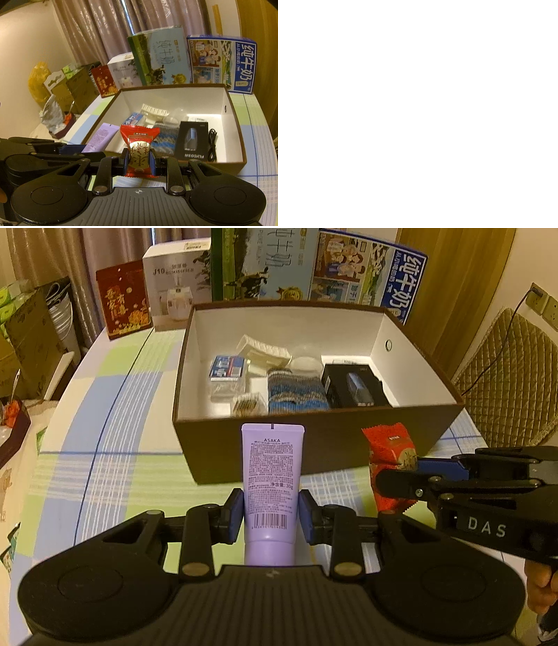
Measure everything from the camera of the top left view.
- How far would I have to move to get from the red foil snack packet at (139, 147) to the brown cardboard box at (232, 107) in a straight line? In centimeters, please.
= 24
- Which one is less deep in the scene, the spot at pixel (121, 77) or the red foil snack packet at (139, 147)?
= red foil snack packet at (139, 147)
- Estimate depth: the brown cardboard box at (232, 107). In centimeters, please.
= 24
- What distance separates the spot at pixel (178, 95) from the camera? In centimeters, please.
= 38
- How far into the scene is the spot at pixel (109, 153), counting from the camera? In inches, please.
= 10
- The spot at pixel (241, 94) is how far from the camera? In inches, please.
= 16
